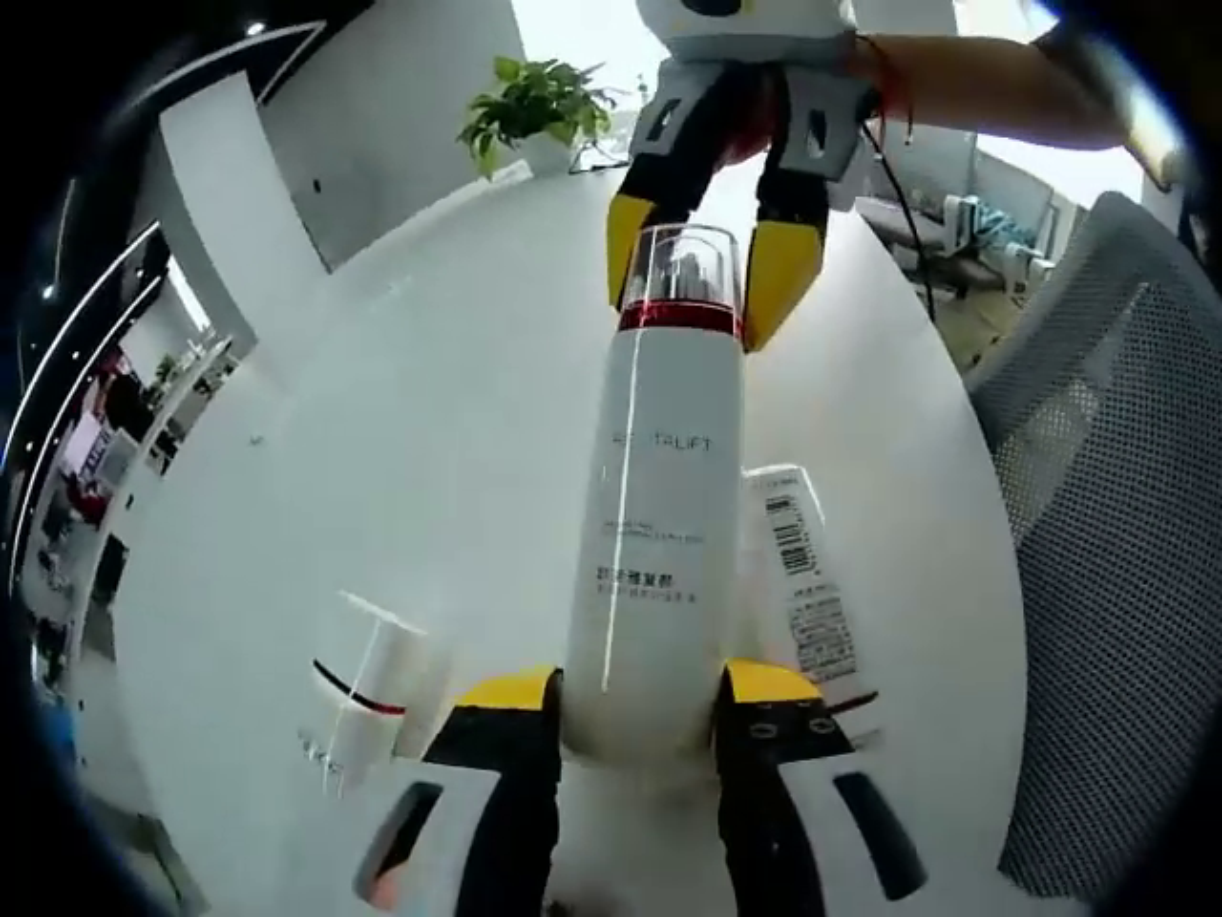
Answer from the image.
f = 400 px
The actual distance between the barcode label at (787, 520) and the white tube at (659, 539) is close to 7 centimeters.
